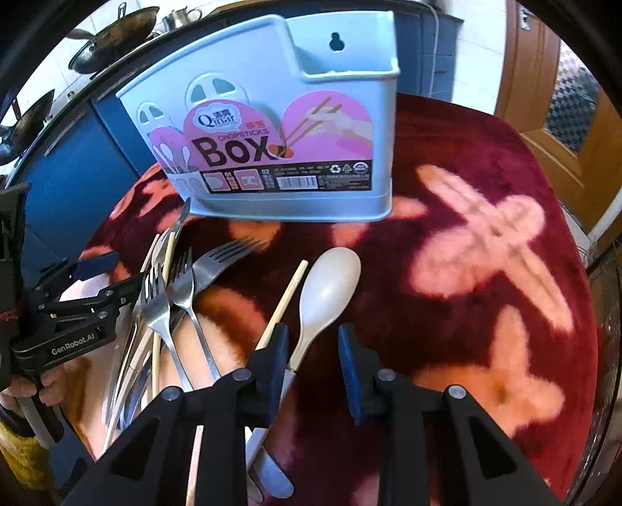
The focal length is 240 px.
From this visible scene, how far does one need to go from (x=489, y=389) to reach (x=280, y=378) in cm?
10.8

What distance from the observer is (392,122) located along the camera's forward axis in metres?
0.106

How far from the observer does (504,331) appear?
0.102 m

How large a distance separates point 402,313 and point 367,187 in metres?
0.080

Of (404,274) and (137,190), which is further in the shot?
(137,190)

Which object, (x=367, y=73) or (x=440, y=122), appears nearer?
(x=367, y=73)

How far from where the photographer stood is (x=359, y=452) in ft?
0.290

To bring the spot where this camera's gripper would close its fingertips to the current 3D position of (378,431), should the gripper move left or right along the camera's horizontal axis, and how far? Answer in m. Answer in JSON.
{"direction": "right", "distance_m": 0.031}

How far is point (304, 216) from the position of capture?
171mm

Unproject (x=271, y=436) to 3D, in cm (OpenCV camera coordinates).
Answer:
(-2.0, 8.5, 9.9)

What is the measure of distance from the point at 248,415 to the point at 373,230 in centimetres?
13.2

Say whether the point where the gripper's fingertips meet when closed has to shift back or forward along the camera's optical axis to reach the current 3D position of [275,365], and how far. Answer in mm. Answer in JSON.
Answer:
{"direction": "back", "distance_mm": 43}

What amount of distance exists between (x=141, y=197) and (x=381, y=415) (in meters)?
0.342

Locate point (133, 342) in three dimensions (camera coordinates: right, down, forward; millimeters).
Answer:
(-132, 54, 134)

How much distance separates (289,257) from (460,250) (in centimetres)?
11.5

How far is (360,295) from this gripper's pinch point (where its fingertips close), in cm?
3.4

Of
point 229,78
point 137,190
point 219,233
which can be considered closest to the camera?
point 229,78

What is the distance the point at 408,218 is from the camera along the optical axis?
0.157 meters

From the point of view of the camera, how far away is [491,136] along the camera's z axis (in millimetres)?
209

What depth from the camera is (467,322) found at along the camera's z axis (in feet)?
0.364

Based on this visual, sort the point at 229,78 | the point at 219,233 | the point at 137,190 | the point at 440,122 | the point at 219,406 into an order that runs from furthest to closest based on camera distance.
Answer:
the point at 137,190
the point at 440,122
the point at 219,233
the point at 229,78
the point at 219,406

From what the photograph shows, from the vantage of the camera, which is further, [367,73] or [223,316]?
[223,316]

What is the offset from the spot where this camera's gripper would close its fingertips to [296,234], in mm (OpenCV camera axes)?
(-11, -61, 34)

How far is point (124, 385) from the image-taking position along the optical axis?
0.364 ft

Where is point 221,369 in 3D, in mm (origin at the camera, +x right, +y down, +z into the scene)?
(-52, 57, 120)

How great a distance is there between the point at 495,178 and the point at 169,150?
289mm

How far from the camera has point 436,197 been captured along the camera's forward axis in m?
0.165
